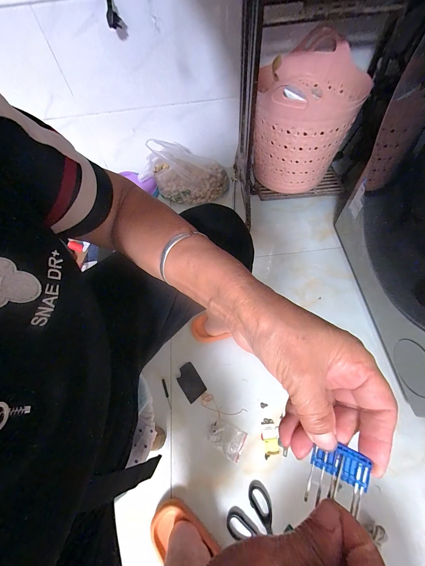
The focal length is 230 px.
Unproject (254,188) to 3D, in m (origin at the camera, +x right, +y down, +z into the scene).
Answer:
(0.167, -0.376, 0.934)

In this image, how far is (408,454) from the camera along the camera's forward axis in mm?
507

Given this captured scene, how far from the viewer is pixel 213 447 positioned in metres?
0.531

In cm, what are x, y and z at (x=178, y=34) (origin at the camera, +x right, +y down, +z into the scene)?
(-10.5, -75.8, 71.3)

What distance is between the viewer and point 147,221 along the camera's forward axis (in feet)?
0.801

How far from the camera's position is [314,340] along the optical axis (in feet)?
0.482

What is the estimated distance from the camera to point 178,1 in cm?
67.2

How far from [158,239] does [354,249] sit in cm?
66.7

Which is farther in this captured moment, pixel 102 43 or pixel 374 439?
pixel 102 43

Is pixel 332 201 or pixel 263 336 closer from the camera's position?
pixel 263 336

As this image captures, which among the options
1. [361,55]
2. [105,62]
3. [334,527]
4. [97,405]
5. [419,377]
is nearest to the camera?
[334,527]

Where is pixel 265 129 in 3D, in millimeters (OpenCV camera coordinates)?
(161, -462, 703)

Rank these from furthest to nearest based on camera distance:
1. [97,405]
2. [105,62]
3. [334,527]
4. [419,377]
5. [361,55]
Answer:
[105,62]
[361,55]
[419,377]
[97,405]
[334,527]

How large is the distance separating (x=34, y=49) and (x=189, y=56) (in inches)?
19.16

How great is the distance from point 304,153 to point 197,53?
0.480 meters

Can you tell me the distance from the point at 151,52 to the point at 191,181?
0.401m

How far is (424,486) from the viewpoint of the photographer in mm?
480

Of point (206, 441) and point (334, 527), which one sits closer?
point (334, 527)

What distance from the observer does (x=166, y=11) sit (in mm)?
675

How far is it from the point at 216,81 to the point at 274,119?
337 mm

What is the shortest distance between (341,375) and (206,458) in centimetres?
50.8

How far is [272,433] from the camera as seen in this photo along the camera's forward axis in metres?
0.539

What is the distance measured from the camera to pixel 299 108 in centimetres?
58.9
